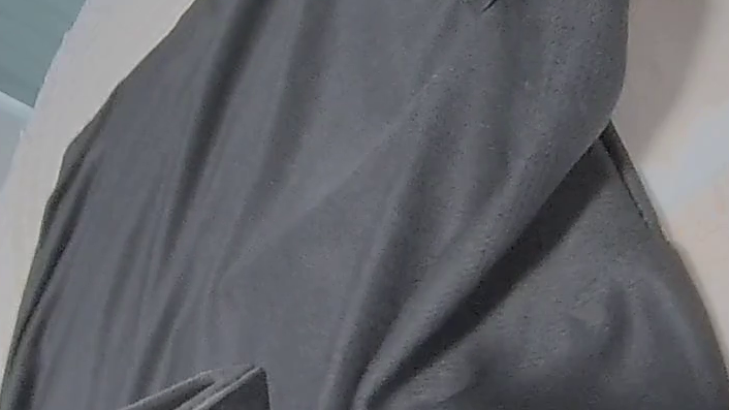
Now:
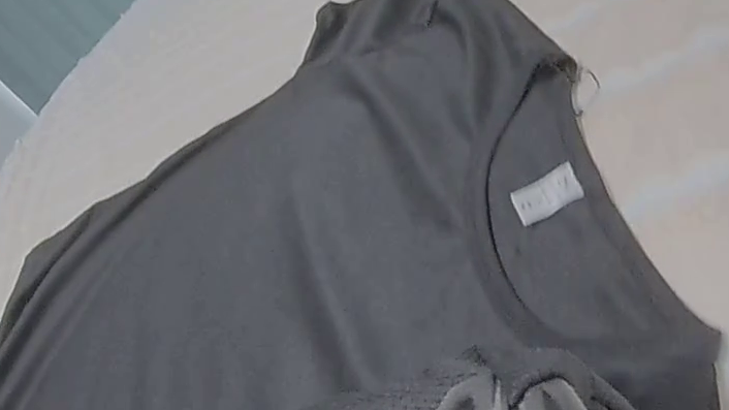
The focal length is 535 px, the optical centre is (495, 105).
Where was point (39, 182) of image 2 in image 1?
[48, 156]
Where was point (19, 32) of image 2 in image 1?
[3, 39]
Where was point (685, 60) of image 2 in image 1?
out of view
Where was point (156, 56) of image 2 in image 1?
out of view
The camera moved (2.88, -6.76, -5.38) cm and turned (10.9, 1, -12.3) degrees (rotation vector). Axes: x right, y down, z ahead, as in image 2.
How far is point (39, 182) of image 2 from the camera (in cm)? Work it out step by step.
In image 1: (48, 156)
Lens distortion: too large to triangulate
Estimated depth ≈ 66.6 cm
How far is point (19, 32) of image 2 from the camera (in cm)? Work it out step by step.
In image 1: (3, 39)
Lens distortion: too large to triangulate
Estimated depth ≈ 180.7 cm
